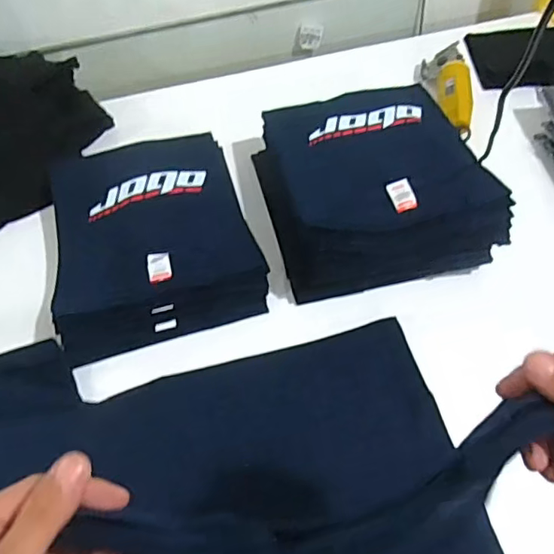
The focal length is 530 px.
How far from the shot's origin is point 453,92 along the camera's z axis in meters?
1.028

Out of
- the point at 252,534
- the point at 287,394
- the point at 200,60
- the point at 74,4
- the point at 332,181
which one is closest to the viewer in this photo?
the point at 252,534

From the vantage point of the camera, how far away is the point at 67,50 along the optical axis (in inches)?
46.14

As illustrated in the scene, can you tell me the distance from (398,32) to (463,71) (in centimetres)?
41.4

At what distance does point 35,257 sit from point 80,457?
74.5cm

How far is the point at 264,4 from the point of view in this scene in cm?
131.4

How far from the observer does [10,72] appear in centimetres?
95.0

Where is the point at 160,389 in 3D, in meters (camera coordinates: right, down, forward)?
(-0.159, 0.154, 0.732)

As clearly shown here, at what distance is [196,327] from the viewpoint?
78.0cm

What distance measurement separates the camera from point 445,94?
104.0 centimetres

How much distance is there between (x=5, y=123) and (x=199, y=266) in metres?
0.492

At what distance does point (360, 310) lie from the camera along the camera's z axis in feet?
2.607

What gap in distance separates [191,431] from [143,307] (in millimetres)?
190

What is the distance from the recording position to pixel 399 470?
0.636m

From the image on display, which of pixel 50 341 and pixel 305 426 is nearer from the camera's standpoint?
pixel 305 426

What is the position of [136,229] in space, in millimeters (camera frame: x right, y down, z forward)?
(-216, -74, 820)

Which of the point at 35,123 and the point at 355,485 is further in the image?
the point at 35,123

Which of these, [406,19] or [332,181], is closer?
[332,181]

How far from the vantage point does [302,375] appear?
723mm

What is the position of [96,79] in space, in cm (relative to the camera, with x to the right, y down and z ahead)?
(-41.8, -45.9, 123.8)

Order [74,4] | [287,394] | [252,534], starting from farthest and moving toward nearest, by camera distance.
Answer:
[74,4] > [287,394] > [252,534]

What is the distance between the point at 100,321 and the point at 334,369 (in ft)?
1.098

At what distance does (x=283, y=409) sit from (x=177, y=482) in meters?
0.160
